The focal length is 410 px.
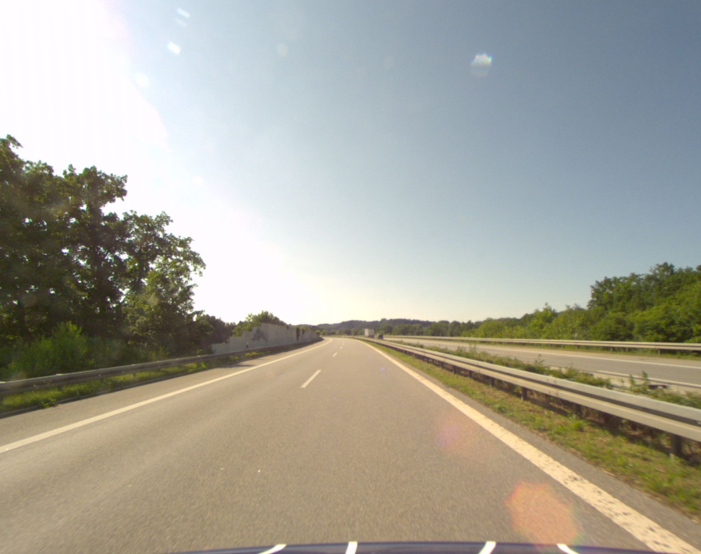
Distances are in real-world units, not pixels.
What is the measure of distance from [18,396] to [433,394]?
10.2 meters

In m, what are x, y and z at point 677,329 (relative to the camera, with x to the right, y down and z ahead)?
(19.49, 3.23, 24.05)

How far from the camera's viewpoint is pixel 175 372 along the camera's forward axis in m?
17.9

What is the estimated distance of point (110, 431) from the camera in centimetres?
731

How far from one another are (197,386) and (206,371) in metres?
6.39

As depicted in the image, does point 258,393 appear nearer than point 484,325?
Yes

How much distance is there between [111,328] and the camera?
4433 centimetres

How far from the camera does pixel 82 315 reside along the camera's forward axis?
134 ft

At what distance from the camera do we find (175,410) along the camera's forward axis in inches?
362

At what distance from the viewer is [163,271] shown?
28129mm

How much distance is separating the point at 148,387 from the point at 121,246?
3912cm

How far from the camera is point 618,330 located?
29319mm

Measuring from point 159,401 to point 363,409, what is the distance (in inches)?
230

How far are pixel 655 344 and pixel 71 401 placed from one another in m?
30.2

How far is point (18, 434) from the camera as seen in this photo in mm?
7357

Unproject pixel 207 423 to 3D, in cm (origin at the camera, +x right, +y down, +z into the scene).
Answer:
(-283, 289, 768)

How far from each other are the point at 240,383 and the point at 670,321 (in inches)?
1021

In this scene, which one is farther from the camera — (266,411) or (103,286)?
(103,286)

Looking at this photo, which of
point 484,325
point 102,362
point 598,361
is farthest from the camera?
point 484,325

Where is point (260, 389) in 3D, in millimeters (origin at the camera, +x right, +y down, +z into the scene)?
(-2843, 3561, 12481)

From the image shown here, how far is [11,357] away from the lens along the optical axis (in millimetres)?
16866

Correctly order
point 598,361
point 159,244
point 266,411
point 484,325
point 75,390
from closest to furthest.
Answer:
point 266,411
point 75,390
point 598,361
point 159,244
point 484,325

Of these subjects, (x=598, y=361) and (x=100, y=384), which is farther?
(x=598, y=361)
